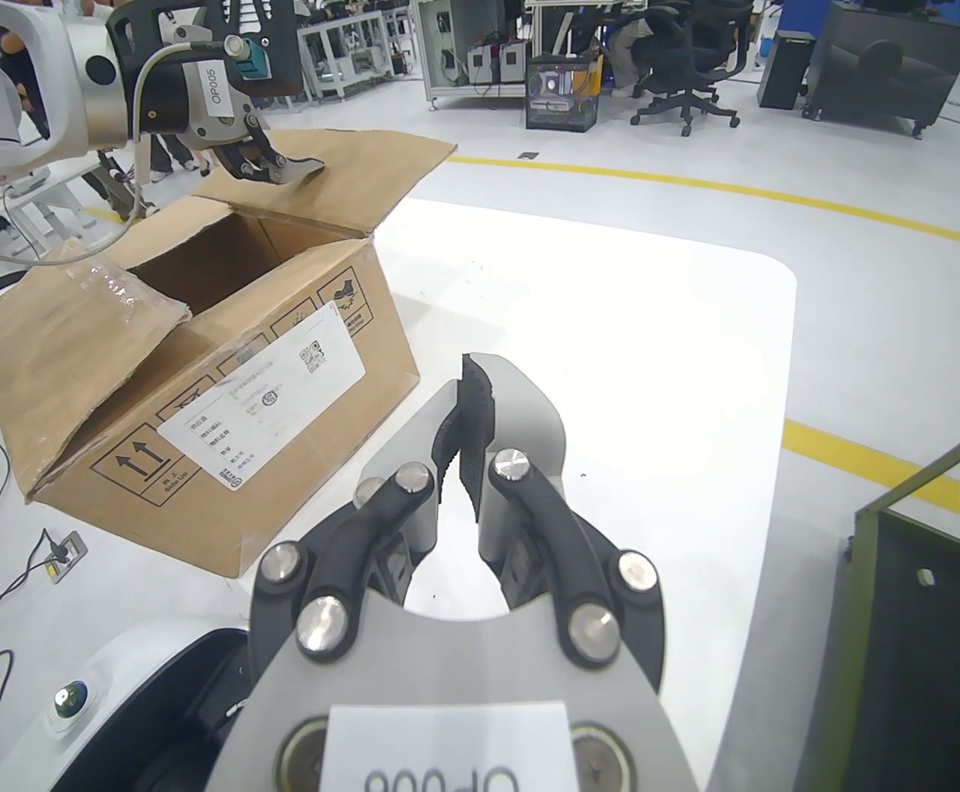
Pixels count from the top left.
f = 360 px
Query: What does the white paper label measure lengthwise?
[1] 12.6 cm
[2] 1.2 cm
[3] 2.6 cm
[4] 5.8 cm
Result: [1]
Query: Tell me the distance between the camera and the white paper label.
[1] 23.5 cm
[2] 13.3 cm
Result: [1]
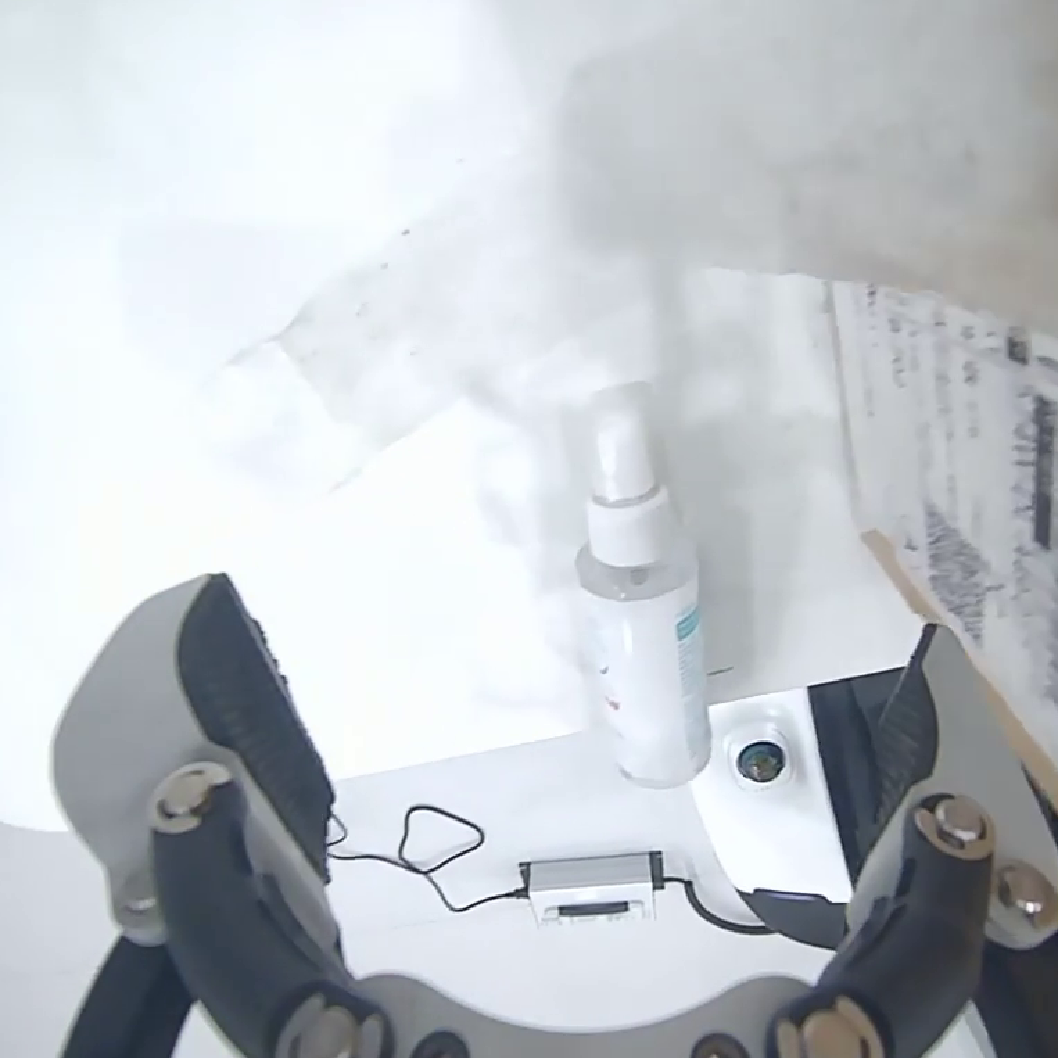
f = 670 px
Query: What does the small spray bottle measure lengthwise?
[1] 14.1 cm
[2] 29.7 cm
Result: [1]
Query: Tell me the distance between the camera and the small spray bottle.
[1] 14.6 cm
[2] 21.0 cm
Result: [2]
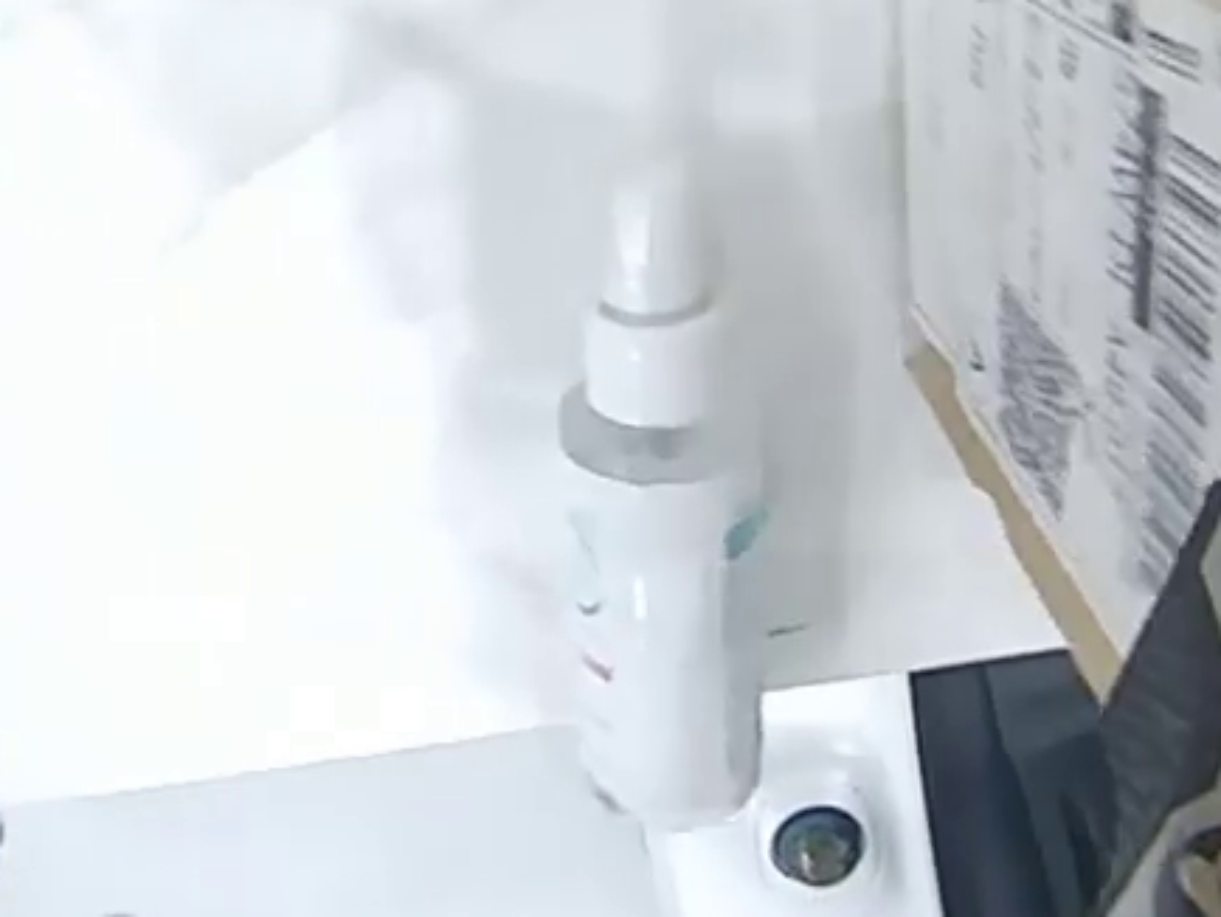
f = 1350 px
Query: Tell me the distance between the camera and the small white spray bottle.
[1] 25.4 cm
[2] 11.6 cm
Result: [1]
